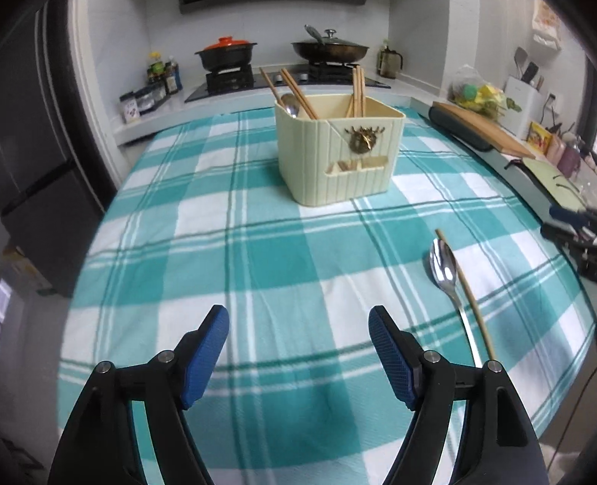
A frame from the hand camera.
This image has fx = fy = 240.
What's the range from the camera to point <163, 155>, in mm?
460 mm
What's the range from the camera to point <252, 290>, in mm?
231 mm
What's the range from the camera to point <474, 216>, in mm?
305 mm
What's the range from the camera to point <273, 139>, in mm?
466 mm
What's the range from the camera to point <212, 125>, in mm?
554 mm
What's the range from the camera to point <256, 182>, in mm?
357 mm
